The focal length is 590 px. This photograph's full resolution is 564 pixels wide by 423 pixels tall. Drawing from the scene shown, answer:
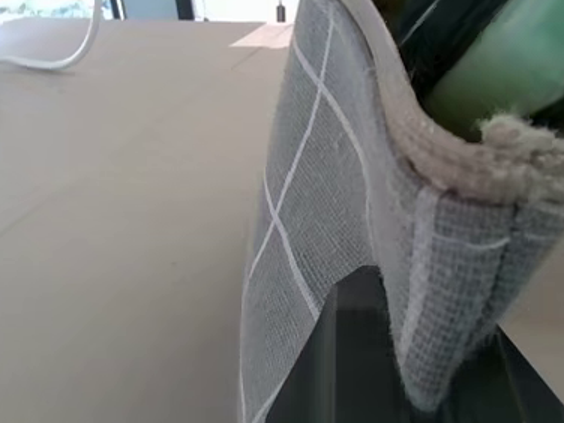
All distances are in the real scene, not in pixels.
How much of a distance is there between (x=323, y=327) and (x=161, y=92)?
1.334 feet

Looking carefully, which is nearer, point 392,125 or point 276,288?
point 392,125

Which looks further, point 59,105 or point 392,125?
point 59,105

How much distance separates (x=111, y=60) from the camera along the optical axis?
542 millimetres

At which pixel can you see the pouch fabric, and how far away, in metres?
[458,269], 0.056 metres

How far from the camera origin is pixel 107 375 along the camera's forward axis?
0.191 m

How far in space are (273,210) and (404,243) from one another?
7.4 cm

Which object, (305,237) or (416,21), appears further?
(305,237)

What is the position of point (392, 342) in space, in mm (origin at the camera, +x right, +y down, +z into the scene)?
(12, 15, 66)

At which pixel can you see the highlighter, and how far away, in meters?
(540, 29), 0.075 meters

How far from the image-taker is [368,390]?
6.0 cm

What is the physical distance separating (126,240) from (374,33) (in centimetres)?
20.6

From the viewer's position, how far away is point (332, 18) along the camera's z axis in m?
0.108

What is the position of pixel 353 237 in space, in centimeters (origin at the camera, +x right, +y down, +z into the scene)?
(1.3, 0.5, 10.4)

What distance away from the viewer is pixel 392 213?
0.061 meters

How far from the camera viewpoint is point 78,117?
1.370 ft

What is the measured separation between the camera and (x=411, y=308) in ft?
0.195

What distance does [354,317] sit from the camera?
7.0 centimetres

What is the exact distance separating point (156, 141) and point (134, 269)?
13.9cm
